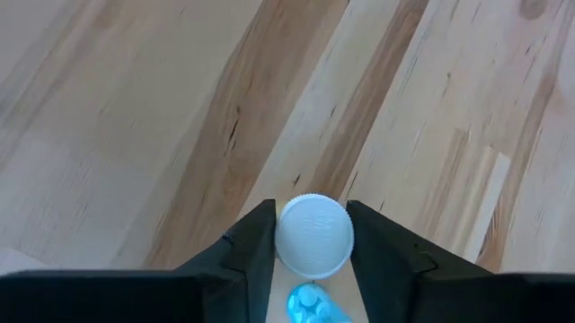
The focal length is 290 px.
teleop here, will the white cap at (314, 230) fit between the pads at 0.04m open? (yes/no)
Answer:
yes
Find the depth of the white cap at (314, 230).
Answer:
92mm
